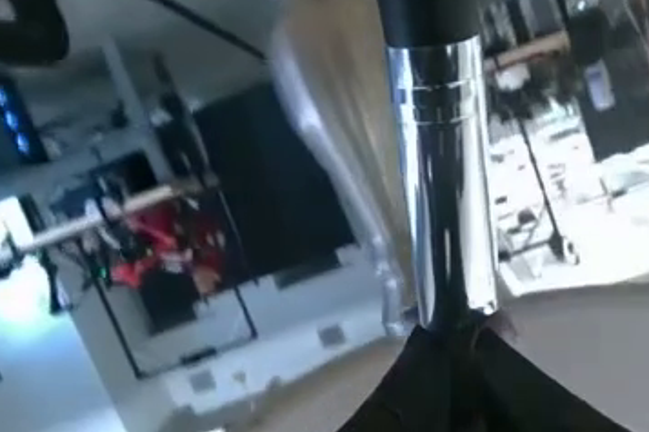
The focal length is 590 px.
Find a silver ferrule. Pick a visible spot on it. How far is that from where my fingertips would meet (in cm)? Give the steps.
Where the fingertips would meet: pixel (454, 342), depth: about 10.9 cm
Silver ferrule: pixel (435, 71), depth: about 8.8 cm
Ahead = object depth - fingertip depth = 8.8 - 10.9 = -2.1 cm
Right of the fingertips: about -0.5 cm
Down from the fingertips: about -4.4 cm
Straight-line distance = sqrt(ahead^2 + right^2 + down^2) = sqrt((-2.1)^2 + (-0.5)^2 + (-4.4)^2) = 4.9 cm
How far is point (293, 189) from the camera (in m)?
4.11
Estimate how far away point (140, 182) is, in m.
3.40
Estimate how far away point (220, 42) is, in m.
3.81
